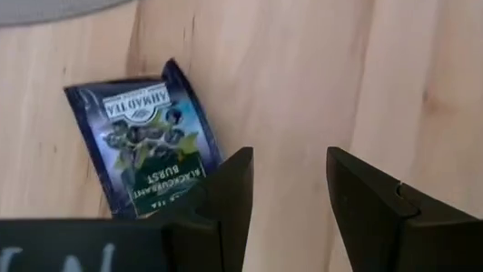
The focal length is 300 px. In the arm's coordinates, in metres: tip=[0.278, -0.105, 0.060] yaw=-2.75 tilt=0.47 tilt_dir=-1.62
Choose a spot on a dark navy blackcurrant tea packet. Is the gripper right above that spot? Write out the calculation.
Dark navy blackcurrant tea packet: at (140, 115)
Where the gripper would land: (258, 151)
Gap right in the image: about -0.066 m
Gap up in the image: about 0.019 m
Image right, in the arm's axes = (cos(yaw), sin(yaw)) = (cos(-2.75), sin(-2.75)) = (-0.924, -0.382)
Image up, in the arm's axes = (-sin(yaw), cos(yaw)) = (0.382, -0.924)
Move = gap right * image right + gap up * image up = -0.066 * (-0.924, -0.382) + 0.019 * (0.382, -0.924) = (0.068, 0.008) m
Target = tip + move = (0.278, -0.105) + (0.068, 0.008) = (0.346, -0.097) m
Length of the move = sqrt(0.068^2 + 0.008^2) = 0.068 m
Lined up (within 0.02 m)? 0.068 >= 0.02, so no
